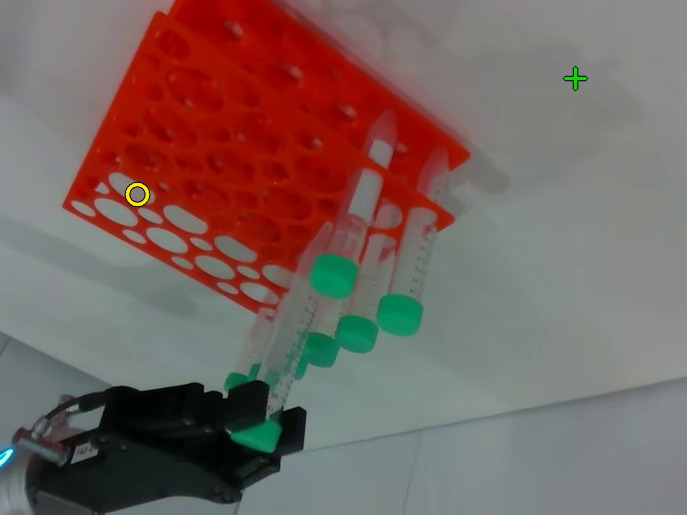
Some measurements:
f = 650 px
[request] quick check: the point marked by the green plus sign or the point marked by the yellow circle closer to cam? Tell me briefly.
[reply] The closer one is the point marked by the green plus sign.
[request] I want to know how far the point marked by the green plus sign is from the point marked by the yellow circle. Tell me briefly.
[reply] It comes to 30.4 centimetres.
